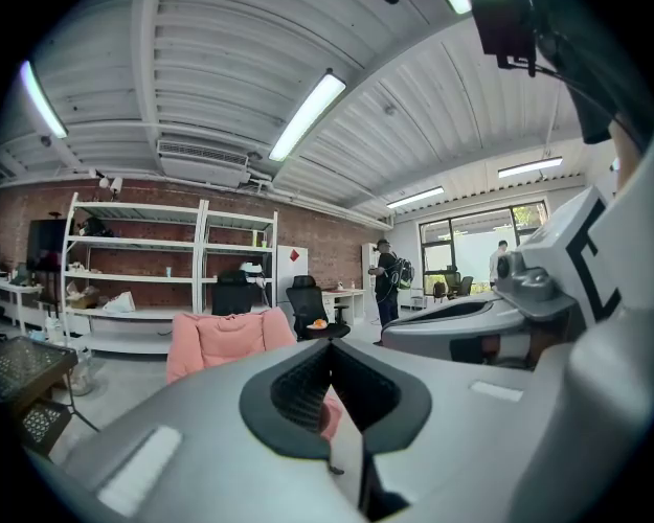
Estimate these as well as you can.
- the spot at x=338, y=136 camera depth (feet): 5.8
- Euclidean distance the spot at x=221, y=188 to the armchair at pixel x=221, y=340 (feet): 8.1
- depth reading for the armchair at pixel x=221, y=340 (feet): 2.3
